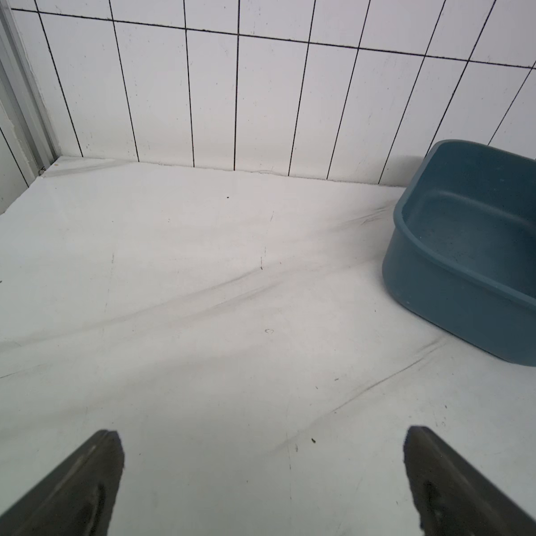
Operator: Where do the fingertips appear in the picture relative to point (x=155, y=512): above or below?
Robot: above
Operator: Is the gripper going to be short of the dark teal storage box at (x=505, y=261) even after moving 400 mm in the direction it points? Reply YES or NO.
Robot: NO
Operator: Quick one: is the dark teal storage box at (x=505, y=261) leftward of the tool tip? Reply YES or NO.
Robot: NO
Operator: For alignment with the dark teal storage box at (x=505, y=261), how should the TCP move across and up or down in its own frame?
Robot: 263 mm right, then 46 mm down
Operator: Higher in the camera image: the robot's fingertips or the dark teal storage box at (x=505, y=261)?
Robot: the dark teal storage box at (x=505, y=261)
